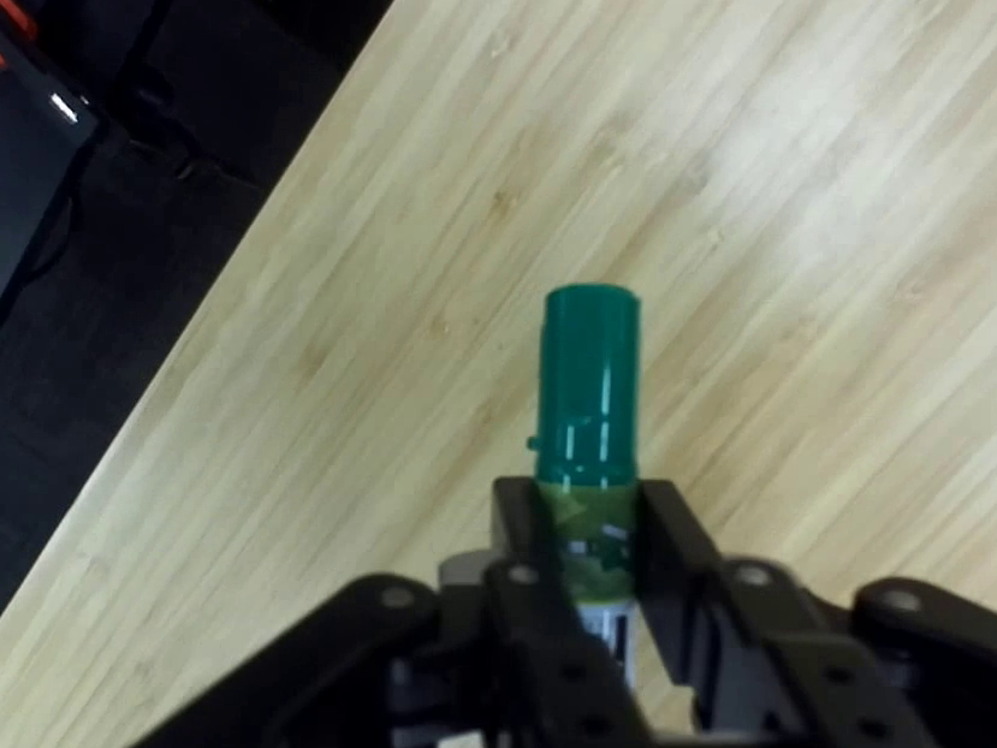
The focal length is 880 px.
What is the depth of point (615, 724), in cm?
8.9
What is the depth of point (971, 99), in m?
0.233
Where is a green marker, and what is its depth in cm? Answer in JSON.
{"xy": [591, 352], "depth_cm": 15.1}
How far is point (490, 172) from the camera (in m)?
0.257
